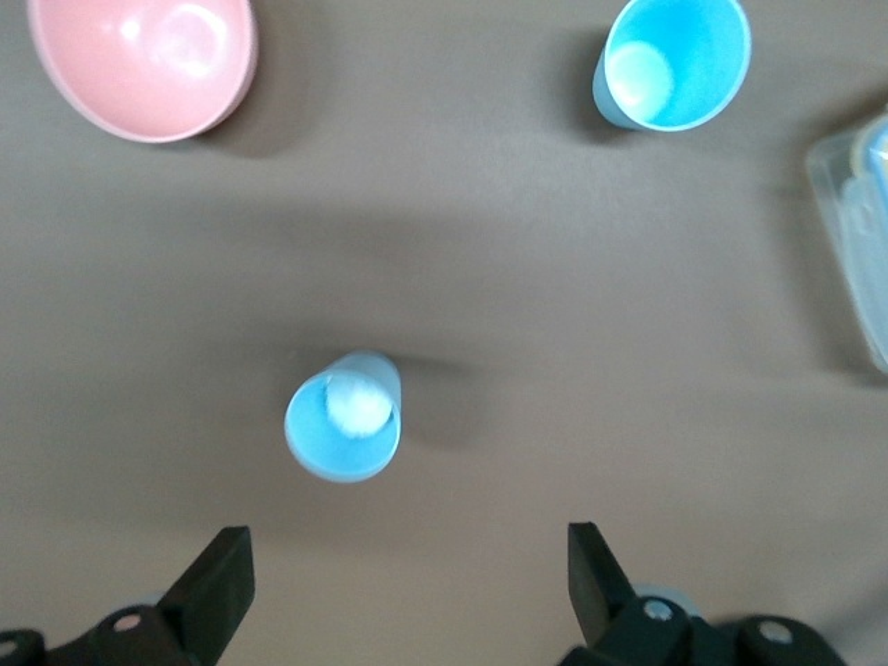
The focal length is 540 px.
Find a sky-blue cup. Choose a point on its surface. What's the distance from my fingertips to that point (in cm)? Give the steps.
Where the fingertips would meet: at (411, 530), depth ≈ 16.4 cm
Sky-blue cup: at (673, 63), depth ≈ 34.9 cm
Forward = object depth - fingertip depth = 34.9 - 16.4 = 18.5 cm
Right of the fingertips ≈ 15.9 cm
Down from the fingertips ≈ -23.8 cm
Total distance = √(forward² + right² + down²) = √(18.5² + 15.9² + (-23.8)²) = 34.1 cm
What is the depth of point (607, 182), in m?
0.381
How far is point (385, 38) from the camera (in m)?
0.364
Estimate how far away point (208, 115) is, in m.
0.361
